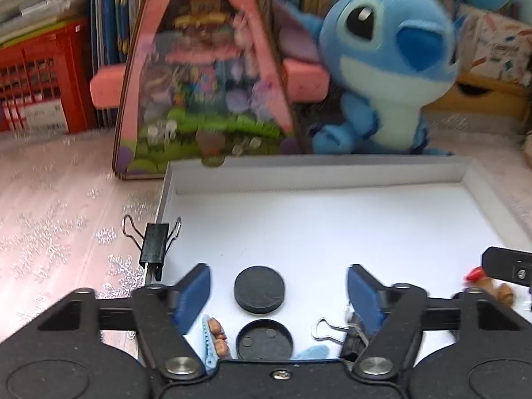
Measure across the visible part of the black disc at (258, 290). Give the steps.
Real size ≈ 3.2 cm
Edges: (233, 290), (284, 290)
Size in pixels = 284 - 233 = 51 px
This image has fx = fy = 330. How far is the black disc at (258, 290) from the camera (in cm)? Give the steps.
Distance from the camera = focal length * real size / size in pixels = 330 * 3.2 / 51 = 20.7 cm
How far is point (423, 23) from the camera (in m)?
0.235
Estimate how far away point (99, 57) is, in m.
0.312
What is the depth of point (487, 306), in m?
0.079
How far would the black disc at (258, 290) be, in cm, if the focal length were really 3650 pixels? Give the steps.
Distance from the camera = focal length * real size / size in pixels = 3650 * 3.2 / 51 = 229.0 cm
